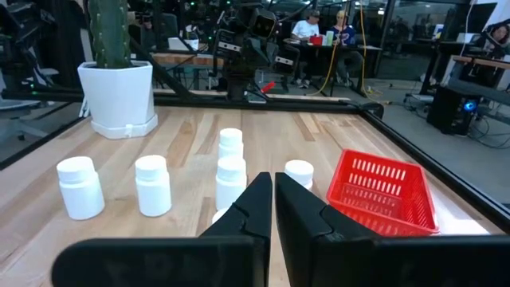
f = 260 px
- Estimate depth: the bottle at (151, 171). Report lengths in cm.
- approximately 30.5 centimeters
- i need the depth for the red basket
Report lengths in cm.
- approximately 39.6 centimeters
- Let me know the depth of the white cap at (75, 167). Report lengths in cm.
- approximately 29.5 centimeters
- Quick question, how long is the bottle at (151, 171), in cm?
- approximately 7.9 centimeters
